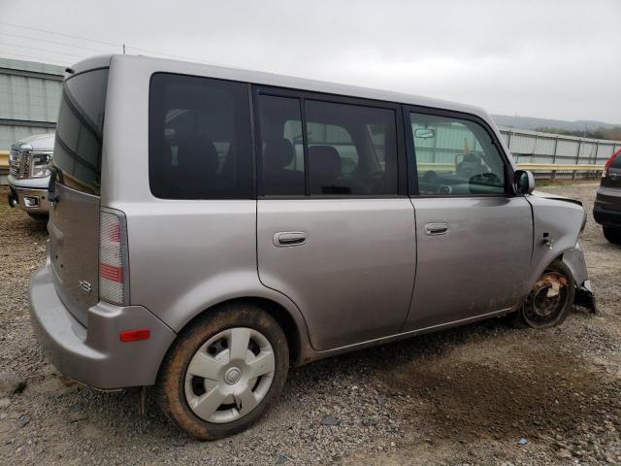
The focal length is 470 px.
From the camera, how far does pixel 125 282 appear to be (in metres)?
2.07

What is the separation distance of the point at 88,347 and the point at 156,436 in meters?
0.68

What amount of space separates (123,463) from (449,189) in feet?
8.41

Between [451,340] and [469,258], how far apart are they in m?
0.98

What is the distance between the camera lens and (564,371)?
3414 mm

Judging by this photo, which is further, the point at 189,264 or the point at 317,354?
the point at 317,354

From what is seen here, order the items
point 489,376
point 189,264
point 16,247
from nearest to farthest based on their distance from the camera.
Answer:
1. point 189,264
2. point 489,376
3. point 16,247

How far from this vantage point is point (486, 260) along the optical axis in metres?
3.35

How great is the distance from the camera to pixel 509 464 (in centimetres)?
239

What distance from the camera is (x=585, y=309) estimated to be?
468 centimetres

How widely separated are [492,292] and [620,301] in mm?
2400

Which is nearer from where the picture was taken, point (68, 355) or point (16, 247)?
point (68, 355)

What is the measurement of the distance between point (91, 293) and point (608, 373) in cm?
348

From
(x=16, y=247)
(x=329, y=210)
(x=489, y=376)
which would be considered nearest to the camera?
(x=329, y=210)

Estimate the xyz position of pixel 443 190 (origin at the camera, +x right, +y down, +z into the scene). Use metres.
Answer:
(0.92, -0.29, 3.24)

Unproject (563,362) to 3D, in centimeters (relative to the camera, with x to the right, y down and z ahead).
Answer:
(191, 98, 355)

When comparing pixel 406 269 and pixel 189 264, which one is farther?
pixel 406 269

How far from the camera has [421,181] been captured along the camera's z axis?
3115 mm

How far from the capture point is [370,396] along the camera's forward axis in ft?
9.82

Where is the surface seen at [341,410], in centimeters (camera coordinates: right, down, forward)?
(18, 107, 284)

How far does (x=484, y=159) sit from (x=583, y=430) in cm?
189

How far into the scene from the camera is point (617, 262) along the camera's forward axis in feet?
21.7

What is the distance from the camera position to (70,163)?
8.27ft
